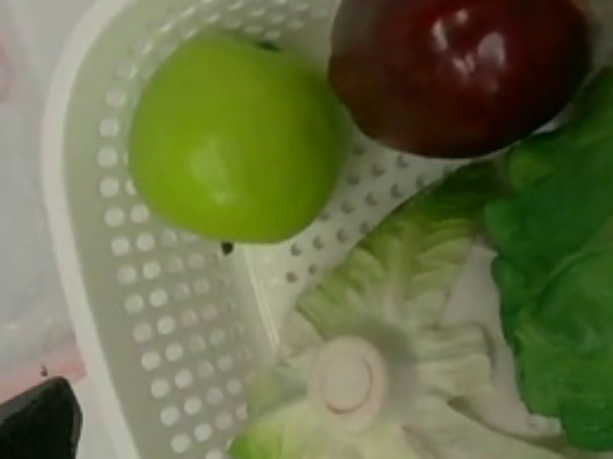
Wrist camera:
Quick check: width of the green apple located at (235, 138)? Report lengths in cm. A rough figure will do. approximately 8 cm
